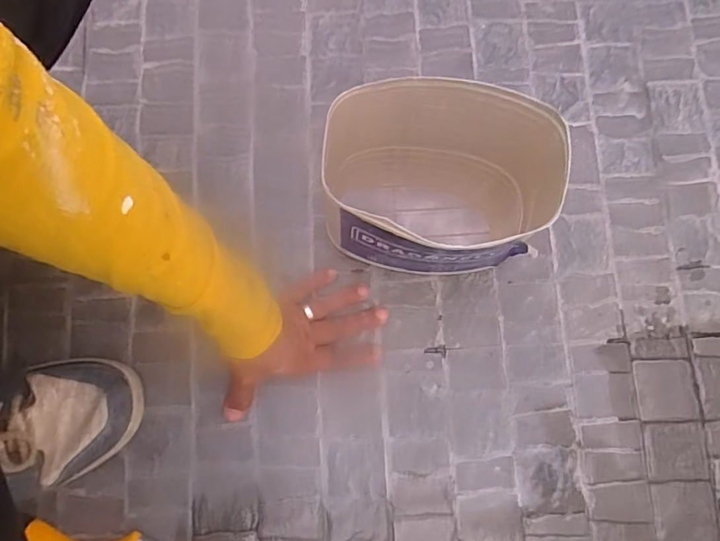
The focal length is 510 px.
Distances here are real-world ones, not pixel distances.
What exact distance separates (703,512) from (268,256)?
19.12 inches

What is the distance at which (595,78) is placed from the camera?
0.584 meters

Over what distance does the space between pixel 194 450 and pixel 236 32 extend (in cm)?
44.7

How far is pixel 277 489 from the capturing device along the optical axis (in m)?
0.484

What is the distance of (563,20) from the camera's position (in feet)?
1.978

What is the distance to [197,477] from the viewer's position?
0.488 meters

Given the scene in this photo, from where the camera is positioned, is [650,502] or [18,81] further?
[650,502]

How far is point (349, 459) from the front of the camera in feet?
1.607

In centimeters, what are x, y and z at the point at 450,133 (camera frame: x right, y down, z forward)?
(8.1, -12.1, 45.8)

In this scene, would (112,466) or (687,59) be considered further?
(687,59)

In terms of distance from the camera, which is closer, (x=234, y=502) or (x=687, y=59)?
(x=234, y=502)

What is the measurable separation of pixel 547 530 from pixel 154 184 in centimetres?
45.4

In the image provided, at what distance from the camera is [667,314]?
0.526 meters

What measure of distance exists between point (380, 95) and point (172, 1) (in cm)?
34.8

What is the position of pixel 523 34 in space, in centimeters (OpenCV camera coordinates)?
(18.9, -27.3, 59.5)

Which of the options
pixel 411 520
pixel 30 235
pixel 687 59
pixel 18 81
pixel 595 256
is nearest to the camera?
pixel 18 81

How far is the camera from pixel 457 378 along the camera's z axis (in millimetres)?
508

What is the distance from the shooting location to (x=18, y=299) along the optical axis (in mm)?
519

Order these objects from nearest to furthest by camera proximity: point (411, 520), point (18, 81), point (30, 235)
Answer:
1. point (18, 81)
2. point (30, 235)
3. point (411, 520)

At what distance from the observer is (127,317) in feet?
1.690

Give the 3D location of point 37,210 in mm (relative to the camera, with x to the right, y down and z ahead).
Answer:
(-161, -30, 257)

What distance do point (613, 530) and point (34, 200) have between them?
53.7cm

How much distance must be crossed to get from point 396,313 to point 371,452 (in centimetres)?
13.4
